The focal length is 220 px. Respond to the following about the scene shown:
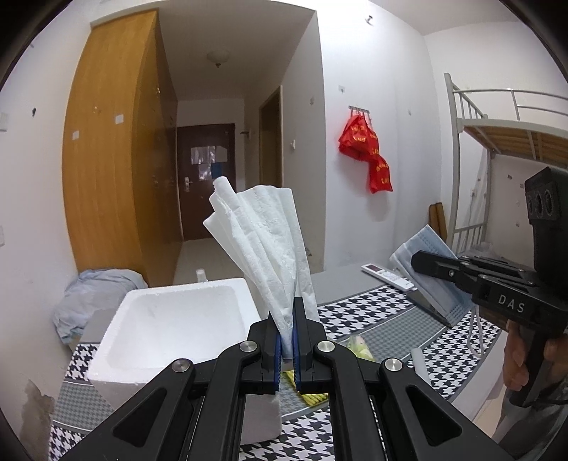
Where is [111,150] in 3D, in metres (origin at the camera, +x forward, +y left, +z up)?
(0.933, 1.080, 0.598)

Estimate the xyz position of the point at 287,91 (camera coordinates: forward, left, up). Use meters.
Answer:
(1.737, -0.012, 1.509)

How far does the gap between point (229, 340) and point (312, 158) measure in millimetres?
1508

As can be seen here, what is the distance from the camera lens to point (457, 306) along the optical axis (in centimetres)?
13.1

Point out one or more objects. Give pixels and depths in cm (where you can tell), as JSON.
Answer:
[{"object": "bunk bed", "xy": [497, 142]}, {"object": "face mask", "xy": [436, 287], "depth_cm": 14.9}, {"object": "white paper tissue", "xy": [265, 245], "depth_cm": 11.7}, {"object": "white foam box", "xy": [170, 319], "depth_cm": 27.1}]

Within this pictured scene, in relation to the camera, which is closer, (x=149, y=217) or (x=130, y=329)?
(x=130, y=329)

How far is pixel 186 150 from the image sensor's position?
3218 millimetres

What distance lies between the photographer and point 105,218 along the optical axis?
1.039 meters

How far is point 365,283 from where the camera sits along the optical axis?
60.1 centimetres

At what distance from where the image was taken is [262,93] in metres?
2.408

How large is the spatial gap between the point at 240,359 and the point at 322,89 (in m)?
1.659

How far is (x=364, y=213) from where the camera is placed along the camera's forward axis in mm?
1614

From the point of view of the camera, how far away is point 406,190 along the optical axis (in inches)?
68.64

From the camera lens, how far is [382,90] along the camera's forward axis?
1.369 metres

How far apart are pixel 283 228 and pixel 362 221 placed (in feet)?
5.316

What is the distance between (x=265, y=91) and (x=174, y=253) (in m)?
2.392

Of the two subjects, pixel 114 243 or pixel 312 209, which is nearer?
pixel 114 243

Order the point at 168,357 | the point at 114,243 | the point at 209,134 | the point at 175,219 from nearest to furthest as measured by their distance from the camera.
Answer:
the point at 168,357
the point at 114,243
the point at 175,219
the point at 209,134
